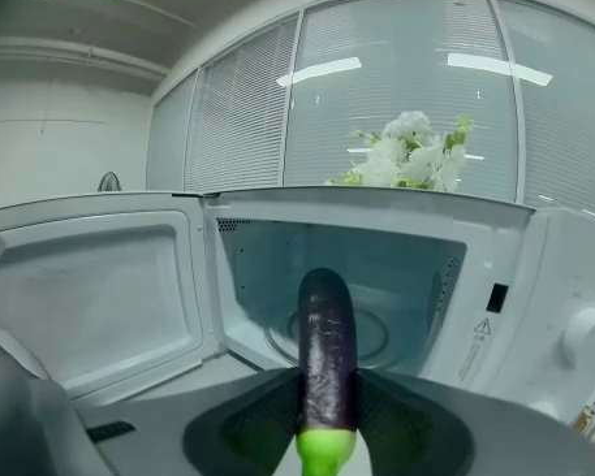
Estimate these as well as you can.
Relative to the camera, the spot at pixel (326, 409) sits at a depth of 8.3 centimeters.
From the viewpoint of this photo, the spot at pixel (473, 148) is 56.5 centimeters away.
The distance from the spot at pixel (327, 442) to the spot at pixel (425, 224) is 15.6 centimeters.
The spot at pixel (327, 442) is at a depth of 7.2 centimeters.
